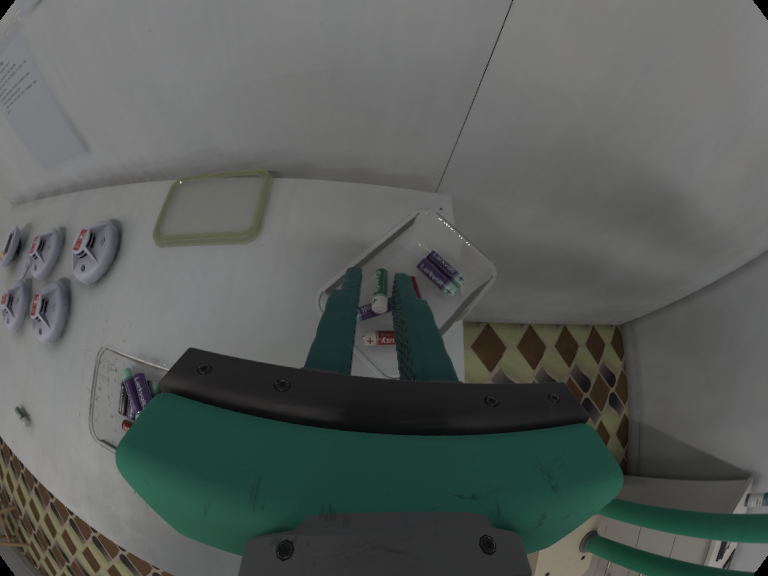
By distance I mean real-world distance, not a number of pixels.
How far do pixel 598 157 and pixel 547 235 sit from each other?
22.2cm

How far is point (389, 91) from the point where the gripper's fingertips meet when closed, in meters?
0.219

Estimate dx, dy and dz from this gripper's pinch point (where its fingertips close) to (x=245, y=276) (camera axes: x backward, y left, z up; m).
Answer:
(-0.075, 0.146, 0.011)

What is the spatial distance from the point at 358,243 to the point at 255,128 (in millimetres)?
208

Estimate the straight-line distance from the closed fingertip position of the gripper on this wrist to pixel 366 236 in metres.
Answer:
0.125

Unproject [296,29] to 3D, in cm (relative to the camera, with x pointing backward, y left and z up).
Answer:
(-18.1, 8.4, 24.9)

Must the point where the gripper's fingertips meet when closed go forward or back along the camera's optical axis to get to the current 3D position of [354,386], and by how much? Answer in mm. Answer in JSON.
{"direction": "back", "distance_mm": 135}

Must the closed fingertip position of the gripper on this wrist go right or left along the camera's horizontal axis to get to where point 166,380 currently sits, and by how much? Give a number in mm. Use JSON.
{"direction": "left", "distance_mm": 54}

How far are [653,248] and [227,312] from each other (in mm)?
890

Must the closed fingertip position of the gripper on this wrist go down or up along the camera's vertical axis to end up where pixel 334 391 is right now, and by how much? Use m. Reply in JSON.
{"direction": "down", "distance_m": 0.029}

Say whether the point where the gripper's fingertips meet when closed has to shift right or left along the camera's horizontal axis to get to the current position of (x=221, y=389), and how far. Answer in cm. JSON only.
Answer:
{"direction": "left", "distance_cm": 3.7}

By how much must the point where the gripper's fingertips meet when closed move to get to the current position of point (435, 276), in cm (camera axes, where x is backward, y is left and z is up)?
(-8.3, -5.9, 1.0)

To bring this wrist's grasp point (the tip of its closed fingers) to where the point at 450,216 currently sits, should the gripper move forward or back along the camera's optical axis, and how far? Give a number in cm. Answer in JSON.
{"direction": "forward", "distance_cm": 13.6}

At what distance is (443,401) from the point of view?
72mm

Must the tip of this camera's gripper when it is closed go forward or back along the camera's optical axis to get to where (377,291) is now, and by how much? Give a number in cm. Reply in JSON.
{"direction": "forward", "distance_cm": 5.6}

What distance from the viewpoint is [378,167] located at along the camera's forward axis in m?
0.373

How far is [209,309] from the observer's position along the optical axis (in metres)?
0.265

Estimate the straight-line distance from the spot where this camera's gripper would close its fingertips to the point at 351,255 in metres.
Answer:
0.109

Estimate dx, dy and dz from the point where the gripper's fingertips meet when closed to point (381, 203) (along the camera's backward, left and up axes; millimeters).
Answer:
(-131, -2, 103)

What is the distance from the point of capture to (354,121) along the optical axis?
0.298 meters
